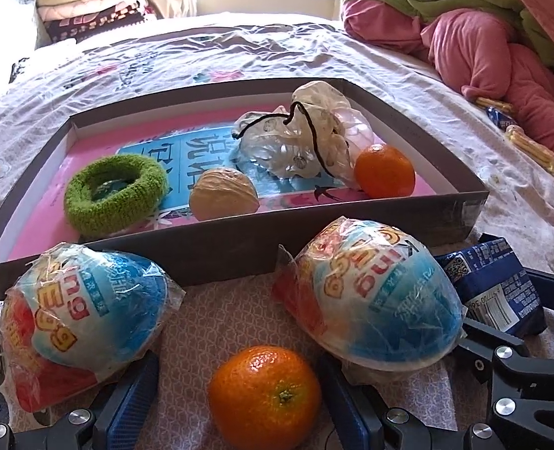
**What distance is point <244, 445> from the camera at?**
I'd estimate 8 centimeters.

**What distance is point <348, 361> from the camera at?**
I'd estimate 9 centimeters.

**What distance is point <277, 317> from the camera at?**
I'd estimate 13 centimeters.

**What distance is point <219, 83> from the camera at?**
I'd estimate 29 centimeters.

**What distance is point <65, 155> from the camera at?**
I'd estimate 24 centimeters.

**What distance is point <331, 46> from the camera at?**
I'd estimate 58 centimeters.

